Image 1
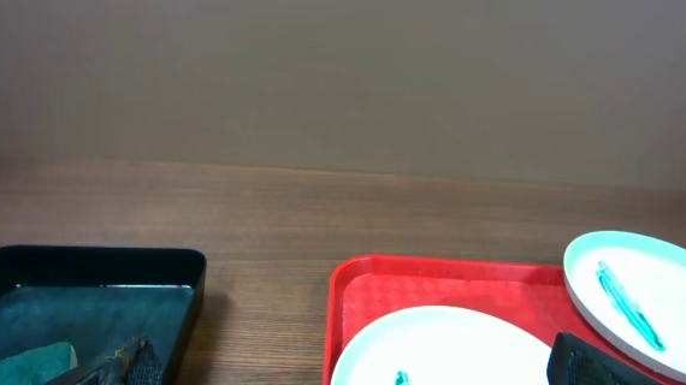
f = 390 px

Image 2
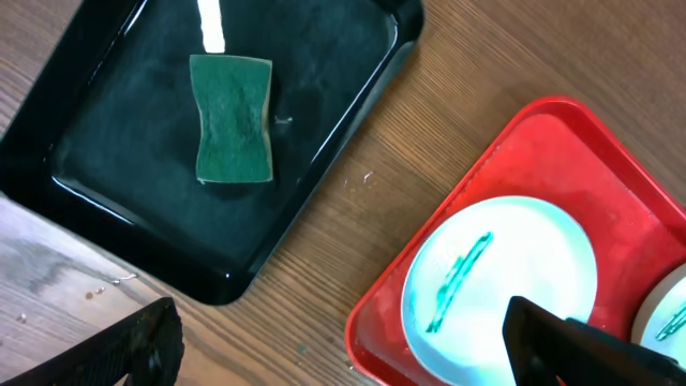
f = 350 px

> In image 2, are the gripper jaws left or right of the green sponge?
right
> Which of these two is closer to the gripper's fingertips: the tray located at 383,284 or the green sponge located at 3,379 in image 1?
green sponge
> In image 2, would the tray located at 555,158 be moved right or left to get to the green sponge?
left
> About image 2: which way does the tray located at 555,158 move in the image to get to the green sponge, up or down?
up
